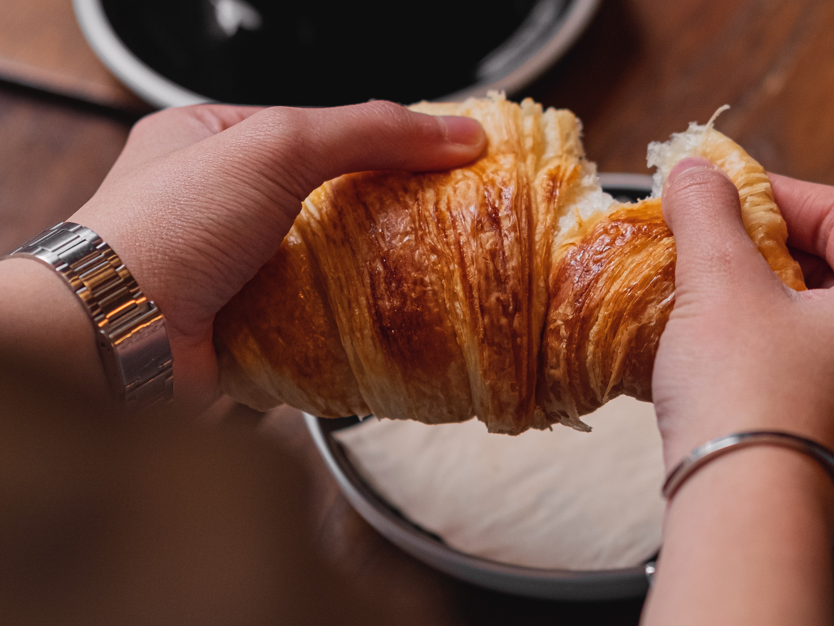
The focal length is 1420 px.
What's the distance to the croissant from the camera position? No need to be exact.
0.33 metres
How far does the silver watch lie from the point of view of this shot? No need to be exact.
0.32 metres
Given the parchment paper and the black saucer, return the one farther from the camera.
the black saucer
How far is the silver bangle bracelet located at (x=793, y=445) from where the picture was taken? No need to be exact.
0.28 metres
